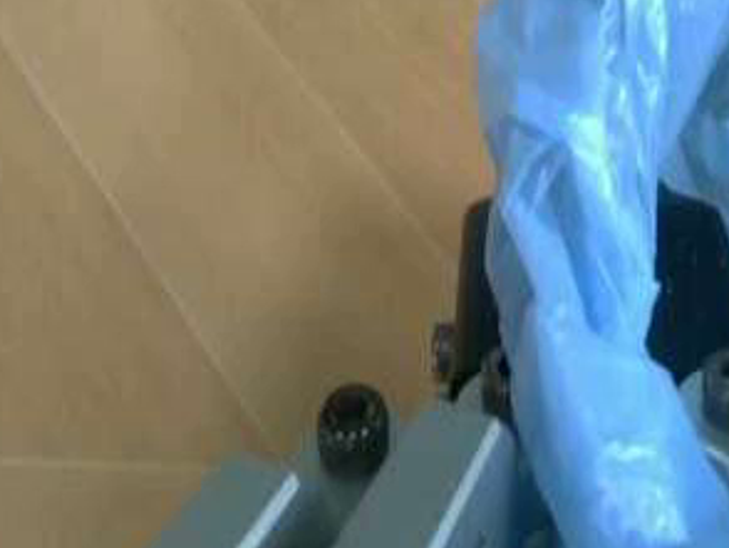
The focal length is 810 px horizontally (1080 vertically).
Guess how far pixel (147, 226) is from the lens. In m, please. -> 0.560 meters
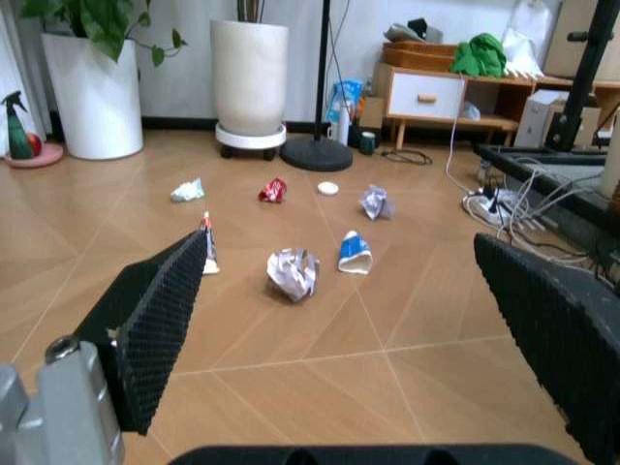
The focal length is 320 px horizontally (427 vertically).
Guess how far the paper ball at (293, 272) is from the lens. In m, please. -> 0.814 meters
